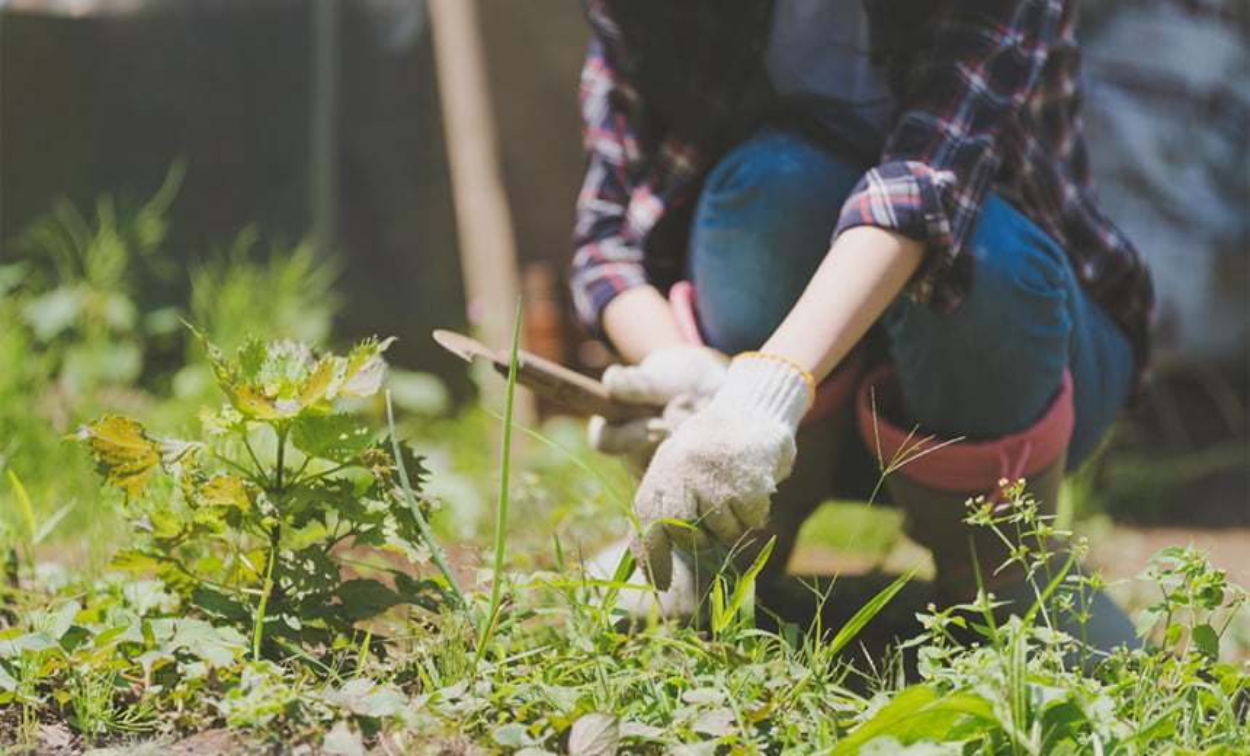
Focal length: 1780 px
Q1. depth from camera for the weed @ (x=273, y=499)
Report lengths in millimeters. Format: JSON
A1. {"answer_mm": 1217}

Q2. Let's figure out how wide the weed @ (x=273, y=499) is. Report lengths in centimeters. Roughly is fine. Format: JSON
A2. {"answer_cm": 26}

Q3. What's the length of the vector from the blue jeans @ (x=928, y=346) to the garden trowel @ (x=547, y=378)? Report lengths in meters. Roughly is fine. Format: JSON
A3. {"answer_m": 0.32}

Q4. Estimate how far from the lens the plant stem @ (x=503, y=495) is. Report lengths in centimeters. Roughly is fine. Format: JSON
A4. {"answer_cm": 117}

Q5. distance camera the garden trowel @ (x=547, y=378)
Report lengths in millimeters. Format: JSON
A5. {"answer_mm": 1329}

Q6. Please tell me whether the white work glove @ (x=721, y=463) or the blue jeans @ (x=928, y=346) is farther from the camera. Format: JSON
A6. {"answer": "blue jeans"}

